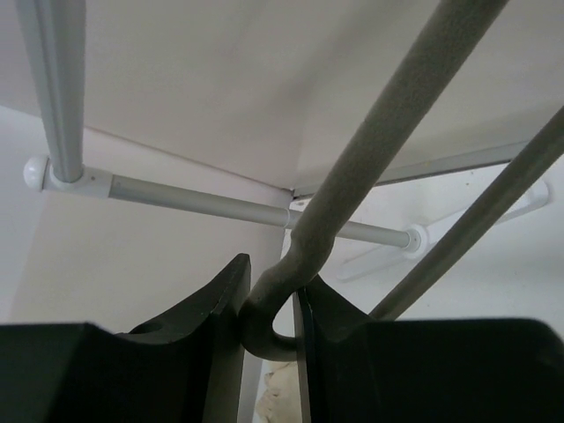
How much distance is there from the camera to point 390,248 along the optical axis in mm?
574

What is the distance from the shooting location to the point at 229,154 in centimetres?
77.0

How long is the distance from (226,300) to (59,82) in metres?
0.127

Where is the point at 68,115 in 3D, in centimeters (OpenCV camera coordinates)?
(-11.4, -5.2, 18.3)

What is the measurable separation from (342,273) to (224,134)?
34.6 cm

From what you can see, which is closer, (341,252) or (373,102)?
(373,102)

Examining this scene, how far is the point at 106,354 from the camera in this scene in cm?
4.0

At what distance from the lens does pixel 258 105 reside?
1.633ft

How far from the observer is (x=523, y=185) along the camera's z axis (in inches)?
4.70

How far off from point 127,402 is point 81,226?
82.6 cm

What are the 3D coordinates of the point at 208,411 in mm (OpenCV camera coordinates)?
(-16, 42, 74)

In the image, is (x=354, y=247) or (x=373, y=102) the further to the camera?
(x=354, y=247)

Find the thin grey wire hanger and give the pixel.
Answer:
(352, 190)

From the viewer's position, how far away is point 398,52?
1.056ft

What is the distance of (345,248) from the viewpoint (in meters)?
0.696

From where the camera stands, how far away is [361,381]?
0.132ft

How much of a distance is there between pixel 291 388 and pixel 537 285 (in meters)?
0.505
